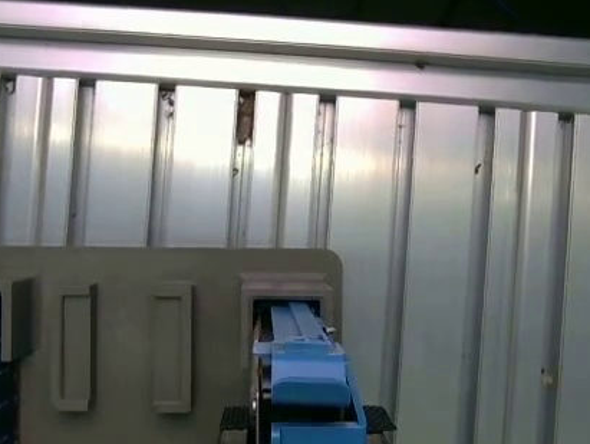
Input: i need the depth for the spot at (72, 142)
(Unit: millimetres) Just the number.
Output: 276
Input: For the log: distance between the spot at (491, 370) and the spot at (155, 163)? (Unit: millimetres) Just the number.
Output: 196
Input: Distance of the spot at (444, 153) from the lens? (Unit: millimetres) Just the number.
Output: 287
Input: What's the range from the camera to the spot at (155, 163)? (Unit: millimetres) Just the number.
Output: 281
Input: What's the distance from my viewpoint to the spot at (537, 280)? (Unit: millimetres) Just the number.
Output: 289
